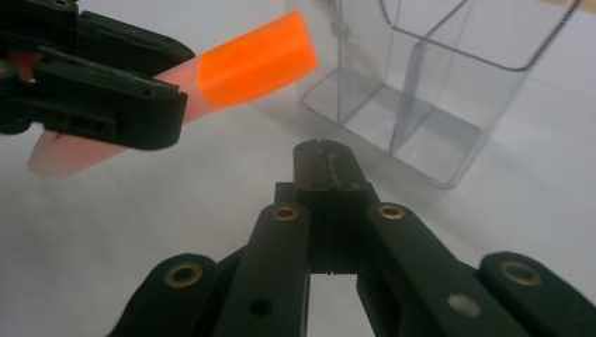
Distance from camera: which is greater, the highlighter located at column 249, row 66 or the organizer located at column 423, row 84? -> organizer
How far is the organizer located at column 423, row 84 from point column 360, row 48 (millimetres)? -> 37
which one closer to camera, point column 463, row 143 or point column 338, row 20? -> point column 338, row 20
Ranking point column 96, row 115 and point column 279, row 247 by distance from the camera, which comes out farther? -> point column 96, row 115
Need depth of point column 30, row 211 from the camera. I need it in millimetres. -> 197
Which would the camera see as farther away: point column 360, row 48 or point column 214, row 141? -> point column 214, row 141
Let me check the distance from the highlighter located at column 249, row 66 to point column 338, row 20. I need it in millimetres. -> 74
Between point column 96, row 115 and point column 279, row 247, what's the distance (millimetres)? -> 70
